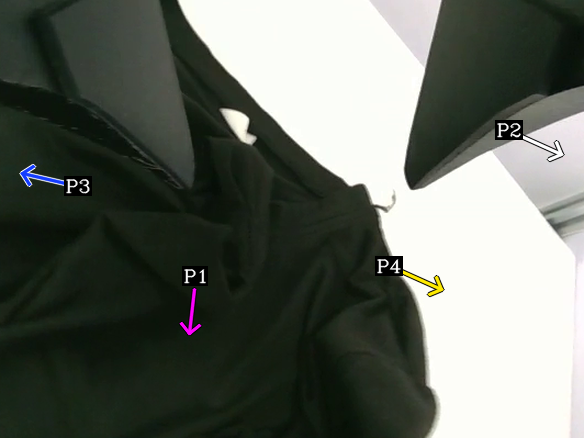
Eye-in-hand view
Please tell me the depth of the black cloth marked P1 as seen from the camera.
18.4 cm
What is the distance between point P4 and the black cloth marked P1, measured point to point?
19.5 cm
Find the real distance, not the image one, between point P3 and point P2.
51.4 cm
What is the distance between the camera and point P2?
47.6 cm
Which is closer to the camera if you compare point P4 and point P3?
point P3
